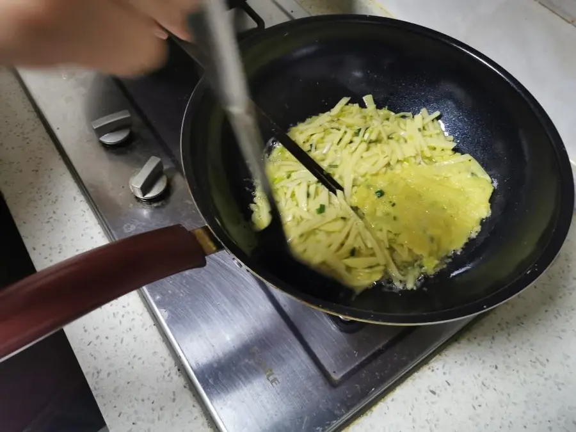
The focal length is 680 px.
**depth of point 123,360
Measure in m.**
Approx. 0.553 m

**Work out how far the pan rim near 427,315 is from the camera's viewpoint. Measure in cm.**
Approx. 47.3 cm

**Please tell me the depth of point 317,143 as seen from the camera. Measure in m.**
Approx. 0.653 m

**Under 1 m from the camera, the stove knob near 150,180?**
Yes

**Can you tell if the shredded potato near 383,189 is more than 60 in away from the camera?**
No

